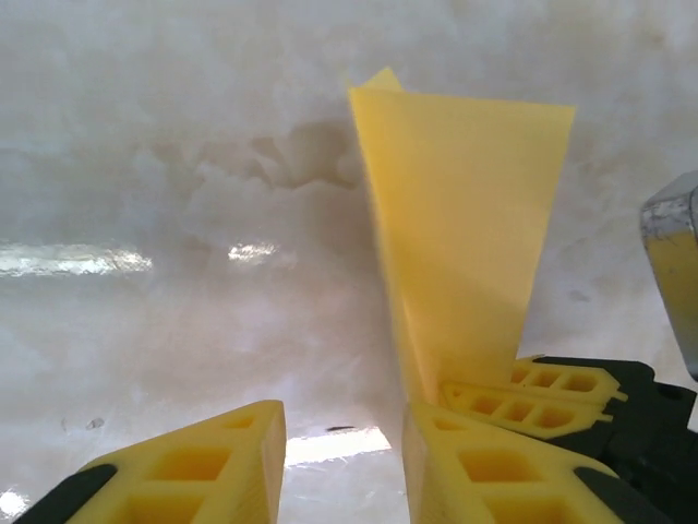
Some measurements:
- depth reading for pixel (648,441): 0.107m.
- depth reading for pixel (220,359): 0.169m.
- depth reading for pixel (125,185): 0.155m.
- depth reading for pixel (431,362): 0.163m.
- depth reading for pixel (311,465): 0.183m.
